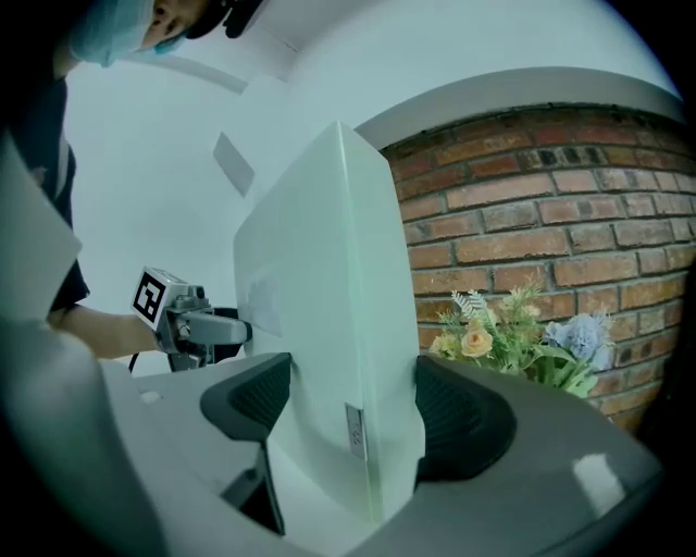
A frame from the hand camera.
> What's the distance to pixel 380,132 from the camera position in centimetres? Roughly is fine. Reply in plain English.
Pixel 380,132 has a depth from the camera of 29 cm.
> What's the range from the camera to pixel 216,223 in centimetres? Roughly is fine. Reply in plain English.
Judging by eye, pixel 216,223 is 49 cm from the camera.
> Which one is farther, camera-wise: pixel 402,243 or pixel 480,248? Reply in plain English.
Depth comparison of pixel 402,243 and pixel 480,248: the farther is pixel 480,248.
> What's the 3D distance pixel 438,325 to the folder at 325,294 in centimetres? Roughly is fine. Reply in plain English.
Pixel 438,325 and the folder at 325,294 sit about 33 cm from each other.
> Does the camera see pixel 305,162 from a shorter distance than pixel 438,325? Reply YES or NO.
YES
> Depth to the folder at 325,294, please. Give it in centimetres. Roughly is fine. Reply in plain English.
The folder at 325,294 appears at a camera distance of 7 cm.
